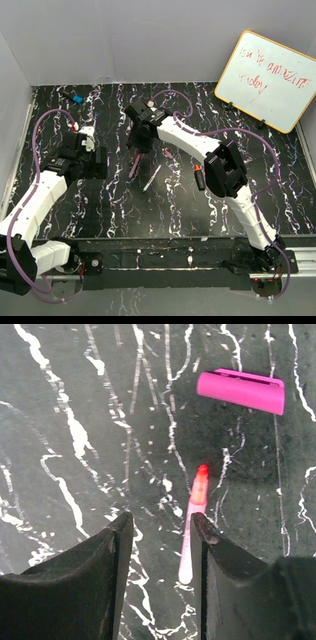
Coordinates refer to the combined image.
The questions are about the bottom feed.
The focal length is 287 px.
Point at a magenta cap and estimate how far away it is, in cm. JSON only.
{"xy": [241, 389], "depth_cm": 13.2}
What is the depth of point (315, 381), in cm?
12.9
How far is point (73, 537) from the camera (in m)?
0.26
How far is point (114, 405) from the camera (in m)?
0.17
